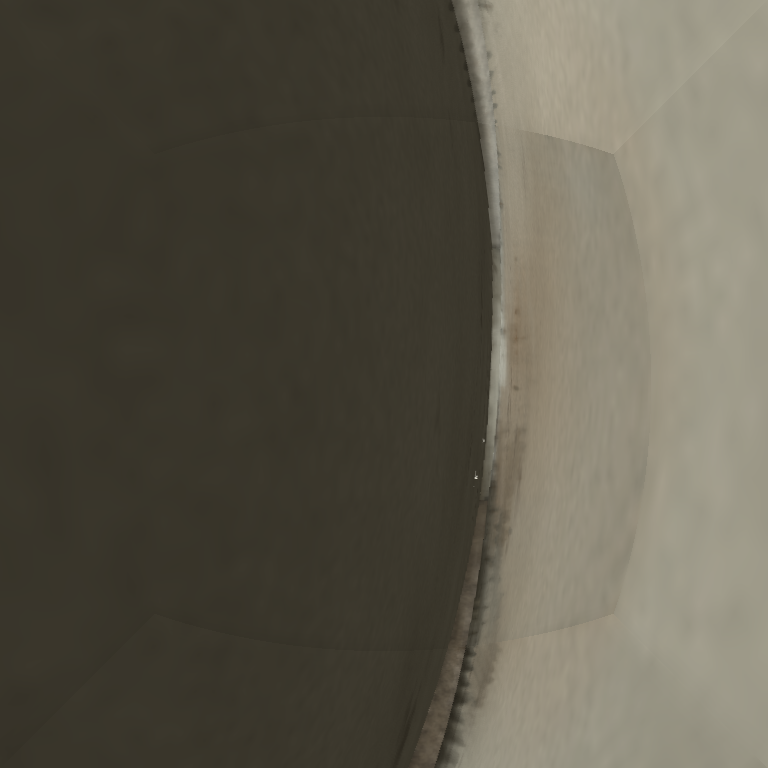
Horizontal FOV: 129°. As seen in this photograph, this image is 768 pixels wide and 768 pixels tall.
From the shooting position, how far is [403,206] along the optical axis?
0.182 metres

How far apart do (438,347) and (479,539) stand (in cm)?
302.6

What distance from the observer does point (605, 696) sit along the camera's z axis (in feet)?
0.166

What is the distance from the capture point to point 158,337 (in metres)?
0.050

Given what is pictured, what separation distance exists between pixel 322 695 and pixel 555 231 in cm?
32.1

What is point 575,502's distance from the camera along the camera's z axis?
14.1cm

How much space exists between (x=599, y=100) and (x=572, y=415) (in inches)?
6.22

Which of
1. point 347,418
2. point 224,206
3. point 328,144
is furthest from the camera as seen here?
point 347,418

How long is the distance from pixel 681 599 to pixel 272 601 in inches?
4.08

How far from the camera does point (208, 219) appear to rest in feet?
0.185

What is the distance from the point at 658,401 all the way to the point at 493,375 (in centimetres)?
383.9

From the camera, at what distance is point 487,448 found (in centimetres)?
377.1

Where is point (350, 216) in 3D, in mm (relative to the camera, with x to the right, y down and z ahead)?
(-13, -64, 118)

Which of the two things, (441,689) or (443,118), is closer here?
(443,118)

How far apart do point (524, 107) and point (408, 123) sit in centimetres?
22.0

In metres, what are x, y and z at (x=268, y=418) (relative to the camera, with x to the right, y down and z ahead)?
(-0.029, 0.009, 0.082)

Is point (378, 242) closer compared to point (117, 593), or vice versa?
point (117, 593)

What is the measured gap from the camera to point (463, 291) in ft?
1.678

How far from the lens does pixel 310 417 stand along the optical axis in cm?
10.2

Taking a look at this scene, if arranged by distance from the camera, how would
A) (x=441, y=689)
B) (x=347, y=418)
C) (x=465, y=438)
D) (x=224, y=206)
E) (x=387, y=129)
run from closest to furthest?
(x=224, y=206)
(x=347, y=418)
(x=387, y=129)
(x=465, y=438)
(x=441, y=689)

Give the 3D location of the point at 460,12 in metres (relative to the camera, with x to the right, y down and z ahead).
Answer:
(0.307, -1.490, 0.745)

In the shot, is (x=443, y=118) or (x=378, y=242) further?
(x=443, y=118)

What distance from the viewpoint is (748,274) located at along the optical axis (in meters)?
0.031
